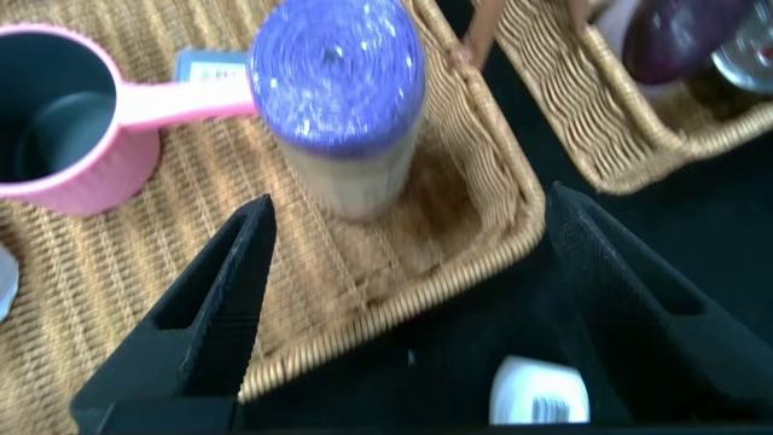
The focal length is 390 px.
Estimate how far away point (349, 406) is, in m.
0.215
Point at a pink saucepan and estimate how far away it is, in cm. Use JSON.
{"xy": [60, 133], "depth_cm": 22.8}
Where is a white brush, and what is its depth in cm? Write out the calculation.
Position in the image: (540, 393)
Opposite edges: (490, 390), (586, 390)
Size in the image = 586 − 490 = 96 px
Physical size ≈ 4.7 cm
Depth = focal length × physical size / size in the image = 390 × 4.7 / 96 = 19.1 cm
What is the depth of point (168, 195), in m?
0.233
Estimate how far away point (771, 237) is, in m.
0.243
